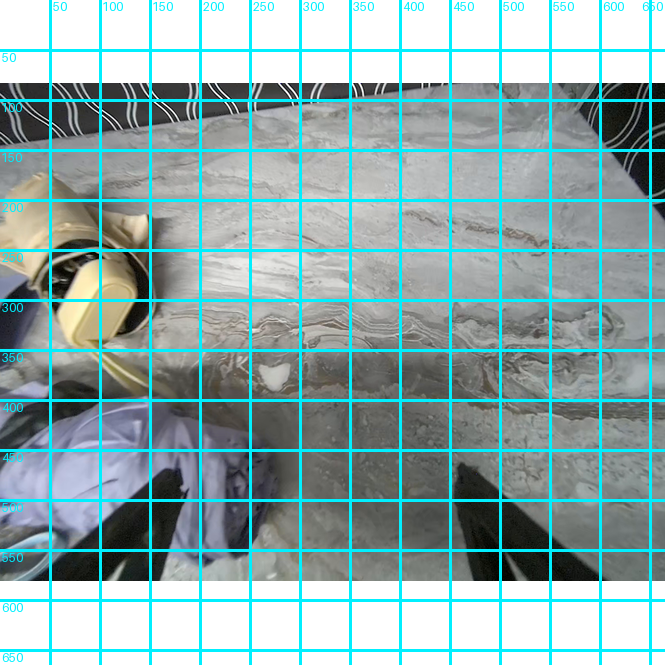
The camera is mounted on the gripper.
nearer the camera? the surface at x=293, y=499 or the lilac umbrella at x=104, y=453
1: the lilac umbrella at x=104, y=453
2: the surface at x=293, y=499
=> 1
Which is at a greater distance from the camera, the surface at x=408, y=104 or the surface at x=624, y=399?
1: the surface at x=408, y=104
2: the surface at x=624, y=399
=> 1
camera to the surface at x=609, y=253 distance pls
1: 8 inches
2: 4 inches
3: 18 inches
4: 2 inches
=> 1
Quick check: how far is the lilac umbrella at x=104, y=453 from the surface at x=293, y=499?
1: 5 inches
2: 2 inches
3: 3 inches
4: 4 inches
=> 4
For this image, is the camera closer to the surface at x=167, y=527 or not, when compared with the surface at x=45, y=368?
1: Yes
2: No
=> 1
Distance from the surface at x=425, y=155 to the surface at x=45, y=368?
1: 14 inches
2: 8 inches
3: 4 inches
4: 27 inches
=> 1
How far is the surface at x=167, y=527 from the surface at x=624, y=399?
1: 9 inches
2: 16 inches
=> 1
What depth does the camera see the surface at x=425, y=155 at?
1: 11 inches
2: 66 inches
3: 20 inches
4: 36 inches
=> 1
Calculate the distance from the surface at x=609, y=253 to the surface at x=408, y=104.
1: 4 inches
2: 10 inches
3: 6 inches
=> 2
